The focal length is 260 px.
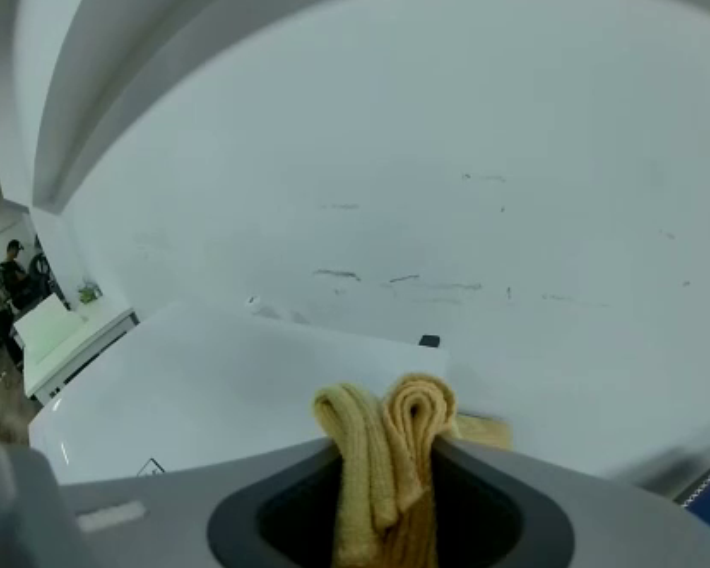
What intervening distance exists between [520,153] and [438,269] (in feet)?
0.519

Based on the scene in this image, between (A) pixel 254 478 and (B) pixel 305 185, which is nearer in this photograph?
(A) pixel 254 478

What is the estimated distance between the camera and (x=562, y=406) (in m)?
0.295

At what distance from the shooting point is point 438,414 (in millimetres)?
89

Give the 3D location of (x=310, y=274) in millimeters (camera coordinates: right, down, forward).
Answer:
(-70, -15, 410)

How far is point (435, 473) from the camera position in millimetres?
80

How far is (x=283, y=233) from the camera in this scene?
399 mm

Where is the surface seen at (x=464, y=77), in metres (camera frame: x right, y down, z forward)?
(0.096, -0.202, 0.203)

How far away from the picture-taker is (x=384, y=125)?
10.30 inches

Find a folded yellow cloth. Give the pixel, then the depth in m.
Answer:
(372, 447), 0.082 m

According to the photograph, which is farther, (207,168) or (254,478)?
(207,168)

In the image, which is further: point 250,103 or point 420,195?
point 250,103

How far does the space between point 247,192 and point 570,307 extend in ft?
1.571

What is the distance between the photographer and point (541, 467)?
56 millimetres

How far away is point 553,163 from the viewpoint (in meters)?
0.197

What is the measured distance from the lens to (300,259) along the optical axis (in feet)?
1.331

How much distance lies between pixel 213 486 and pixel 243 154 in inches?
16.40

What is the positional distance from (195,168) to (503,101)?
0.481m
